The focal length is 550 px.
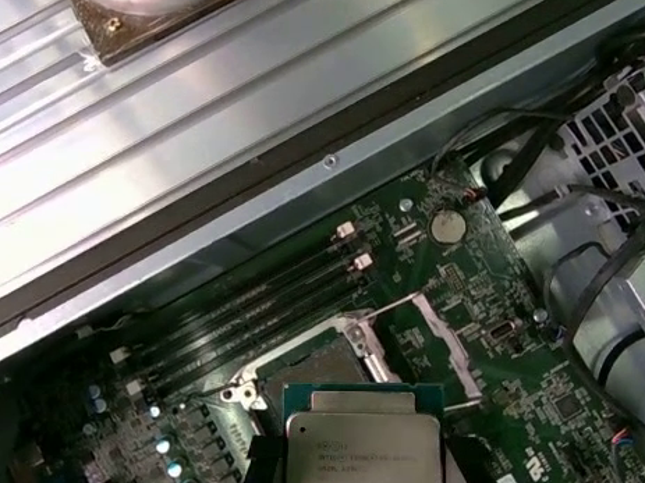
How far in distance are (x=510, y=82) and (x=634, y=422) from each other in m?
0.224

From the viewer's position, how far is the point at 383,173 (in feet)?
0.996

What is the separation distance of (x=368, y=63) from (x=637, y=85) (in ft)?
0.526

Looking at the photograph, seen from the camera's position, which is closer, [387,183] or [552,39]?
[552,39]

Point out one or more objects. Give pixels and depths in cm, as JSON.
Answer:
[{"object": "cpu", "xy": [361, 480], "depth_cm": 14.8}]

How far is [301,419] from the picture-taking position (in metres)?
0.148

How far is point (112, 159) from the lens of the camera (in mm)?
360

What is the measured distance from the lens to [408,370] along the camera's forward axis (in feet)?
1.056

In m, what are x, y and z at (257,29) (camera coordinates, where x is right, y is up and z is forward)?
(-0.044, 0.142, 0.364)

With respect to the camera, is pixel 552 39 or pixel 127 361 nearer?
pixel 552 39

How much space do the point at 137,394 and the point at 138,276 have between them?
0.507 ft

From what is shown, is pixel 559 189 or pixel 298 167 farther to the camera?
pixel 559 189

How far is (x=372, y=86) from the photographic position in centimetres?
35.2

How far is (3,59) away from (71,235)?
0.442ft

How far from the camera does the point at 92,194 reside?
35.7cm

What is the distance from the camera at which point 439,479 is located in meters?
0.146

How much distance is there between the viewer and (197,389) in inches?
12.81

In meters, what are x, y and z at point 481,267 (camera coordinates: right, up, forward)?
(0.094, -0.016, 0.326)
